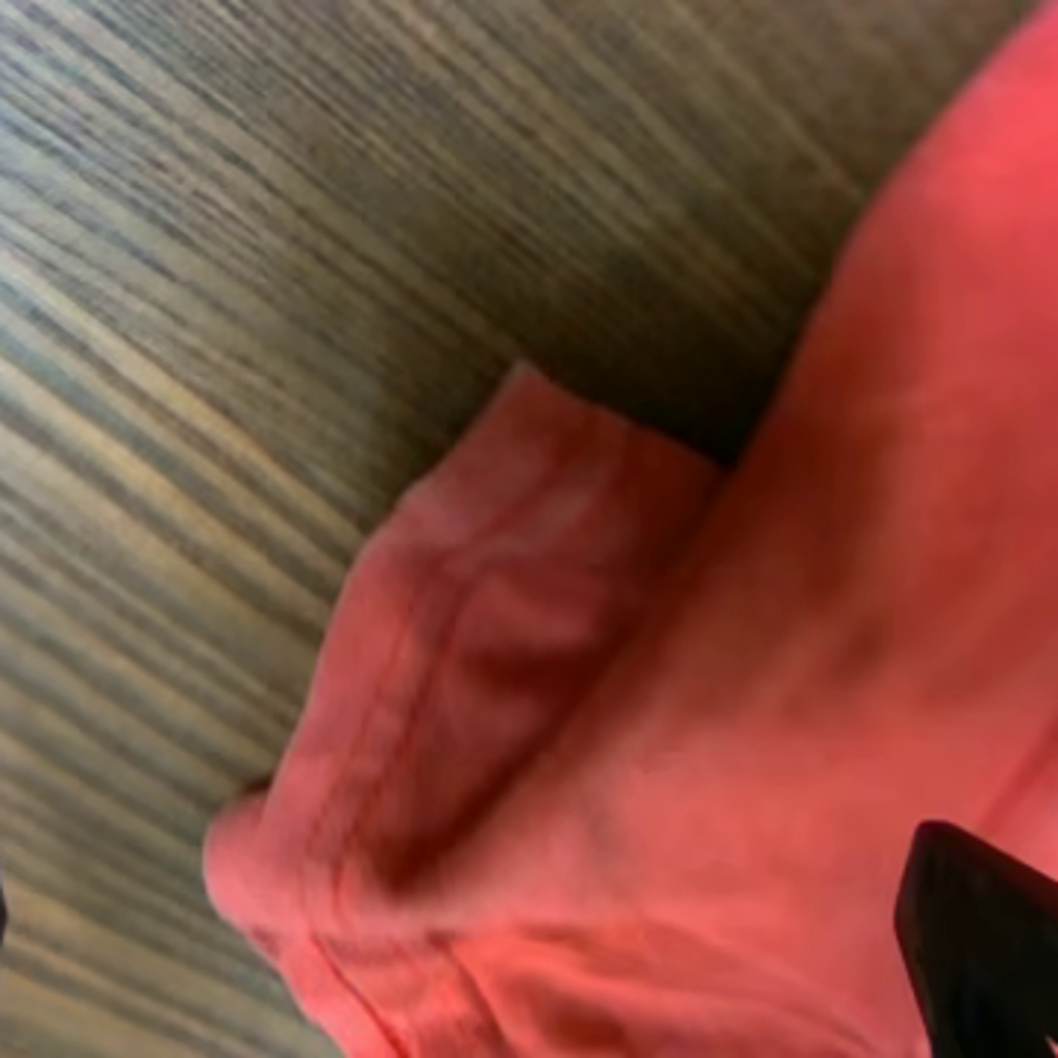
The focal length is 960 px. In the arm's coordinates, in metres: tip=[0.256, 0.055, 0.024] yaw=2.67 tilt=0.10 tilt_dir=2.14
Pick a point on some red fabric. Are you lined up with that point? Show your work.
Red fabric: at (1015, 612)
Going straight down, the gripper lands at: (427, 652)
Gap right in the image ≈ 0.080 m
Gap up in the image ≈ 0.003 m
Image right, in the arm's axes = (cos(yaw), sin(yaw)) = (cos(2.67), sin(2.67)) = (-0.891, 0.454)
Image up, in the arm's axes = (-sin(yaw), cos(yaw)) = (-0.454, -0.891)
Move = gap right * image right + gap up * image up = 0.080 * (-0.891, 0.454) + 0.003 * (-0.454, -0.891) = (-0.073, 0.034) m
Goal = tip + move = (0.256, 0.055) + (-0.073, 0.034) = (0.183, 0.089) m
Distance to move = sqrt((-0.073)^2 + 0.034^2) = 0.081 m
Lined up (within 0.02 m)? 0.081 >= 0.02, so no
